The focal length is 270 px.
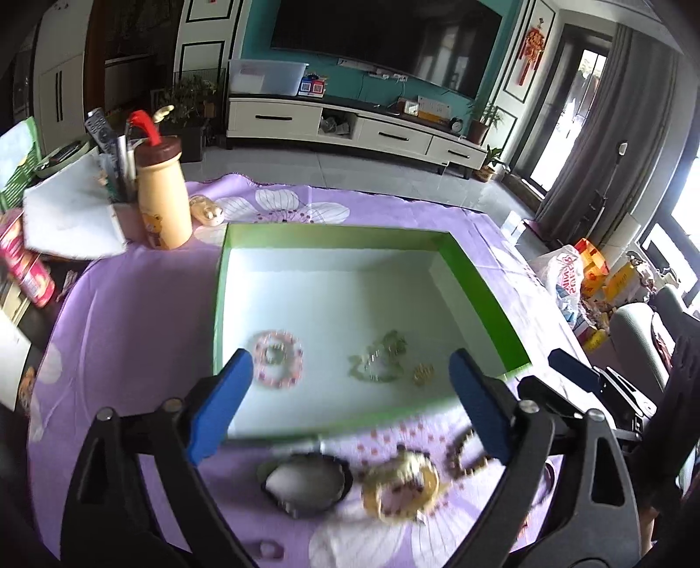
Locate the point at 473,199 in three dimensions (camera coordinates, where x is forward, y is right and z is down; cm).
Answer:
(191.9, 98.0, -61.7)

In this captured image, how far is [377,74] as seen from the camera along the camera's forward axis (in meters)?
1.585

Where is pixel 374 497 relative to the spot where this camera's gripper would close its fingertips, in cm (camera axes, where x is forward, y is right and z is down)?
(1.6, 1.8, 12.7)

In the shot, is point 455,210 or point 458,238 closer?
point 458,238

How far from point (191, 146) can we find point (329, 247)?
1.542 meters

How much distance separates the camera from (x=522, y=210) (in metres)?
2.138

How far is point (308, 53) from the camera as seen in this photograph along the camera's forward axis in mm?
1361

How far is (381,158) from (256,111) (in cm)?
100.1

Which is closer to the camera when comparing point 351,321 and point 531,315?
point 351,321

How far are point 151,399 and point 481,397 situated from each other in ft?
0.834

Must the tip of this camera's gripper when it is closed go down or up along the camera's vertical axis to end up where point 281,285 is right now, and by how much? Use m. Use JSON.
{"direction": "up", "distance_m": 0.025}

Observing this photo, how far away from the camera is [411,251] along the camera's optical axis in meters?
0.349

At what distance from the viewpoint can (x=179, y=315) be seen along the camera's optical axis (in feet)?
0.797

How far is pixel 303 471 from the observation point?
0.573 ft

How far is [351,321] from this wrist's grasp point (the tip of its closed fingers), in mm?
164

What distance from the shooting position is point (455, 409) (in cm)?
24.4

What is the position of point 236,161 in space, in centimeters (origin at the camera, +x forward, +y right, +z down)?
(145.8, -70.3, -72.2)

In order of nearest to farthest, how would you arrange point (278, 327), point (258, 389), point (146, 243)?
point (258, 389)
point (278, 327)
point (146, 243)

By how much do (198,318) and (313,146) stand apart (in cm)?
176.7

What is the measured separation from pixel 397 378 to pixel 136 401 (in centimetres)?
25.9

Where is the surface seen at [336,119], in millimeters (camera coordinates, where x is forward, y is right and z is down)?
(1652, -96, -1107)

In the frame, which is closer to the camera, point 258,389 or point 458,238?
point 258,389

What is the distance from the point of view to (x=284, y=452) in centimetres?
18.2

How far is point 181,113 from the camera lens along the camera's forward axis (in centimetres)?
126.0

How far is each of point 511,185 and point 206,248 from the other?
9.912 ft

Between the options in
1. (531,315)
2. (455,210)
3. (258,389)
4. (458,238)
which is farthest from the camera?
(455,210)

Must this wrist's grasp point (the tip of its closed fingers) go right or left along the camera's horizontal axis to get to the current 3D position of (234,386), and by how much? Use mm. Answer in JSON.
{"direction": "left", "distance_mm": 44}
